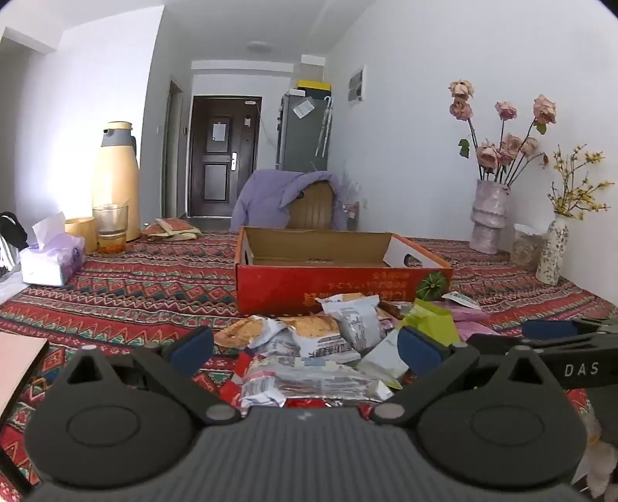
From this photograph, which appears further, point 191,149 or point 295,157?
point 191,149

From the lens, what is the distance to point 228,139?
4500mm

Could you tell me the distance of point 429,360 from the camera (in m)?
0.104

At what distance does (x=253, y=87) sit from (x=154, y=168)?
244.8 cm

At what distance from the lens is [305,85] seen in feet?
9.927

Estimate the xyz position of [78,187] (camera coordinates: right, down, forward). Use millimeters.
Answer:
(-2354, -720, 2237)

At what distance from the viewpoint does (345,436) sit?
0.163 feet

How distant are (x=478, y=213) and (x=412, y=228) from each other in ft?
2.361

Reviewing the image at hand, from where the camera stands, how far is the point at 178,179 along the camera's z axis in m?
4.034

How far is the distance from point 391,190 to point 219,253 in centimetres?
145.3

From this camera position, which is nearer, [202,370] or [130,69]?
[202,370]

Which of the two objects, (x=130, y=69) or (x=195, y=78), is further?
(x=195, y=78)

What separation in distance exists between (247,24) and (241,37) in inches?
16.29

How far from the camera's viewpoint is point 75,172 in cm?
217.8

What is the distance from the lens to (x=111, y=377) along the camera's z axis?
60 millimetres

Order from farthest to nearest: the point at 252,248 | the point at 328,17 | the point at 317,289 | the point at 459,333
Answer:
the point at 328,17
the point at 252,248
the point at 317,289
the point at 459,333

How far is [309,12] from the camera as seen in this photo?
2.256 metres

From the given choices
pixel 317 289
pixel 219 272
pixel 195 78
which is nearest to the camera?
pixel 317 289

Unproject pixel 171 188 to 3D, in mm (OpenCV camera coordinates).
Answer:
(-1940, -991, 3760)

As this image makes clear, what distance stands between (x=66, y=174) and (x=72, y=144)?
32.7cm

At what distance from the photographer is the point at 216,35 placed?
110.96 inches

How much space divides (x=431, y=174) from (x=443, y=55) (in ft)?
2.187

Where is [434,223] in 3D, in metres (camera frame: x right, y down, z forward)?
(0.646, -0.171, 1.346)
